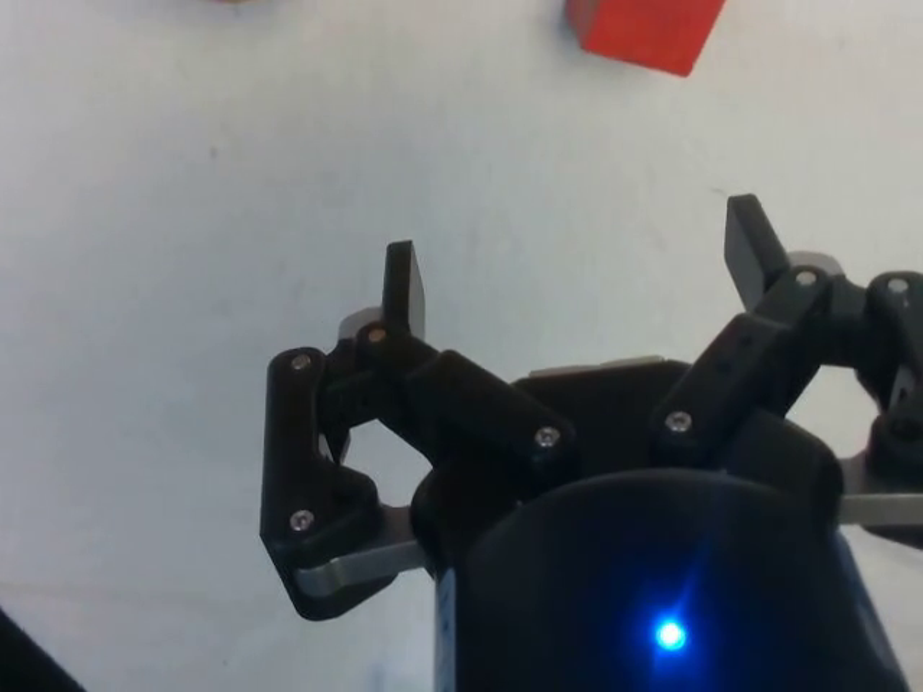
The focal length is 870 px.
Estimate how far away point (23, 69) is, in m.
0.392
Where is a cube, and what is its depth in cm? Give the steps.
Position in the image: (643, 30)
Edge pixels: (576, 38), (707, 38)
Span in pixels = 707 − 576 = 131 px
Actual span ≈ 5.2 cm
Distance = focal length × actual span / span in pixels = 870 × 5.2 / 131 = 34.5 cm
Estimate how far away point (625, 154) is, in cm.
44.3
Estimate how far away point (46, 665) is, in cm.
71.0
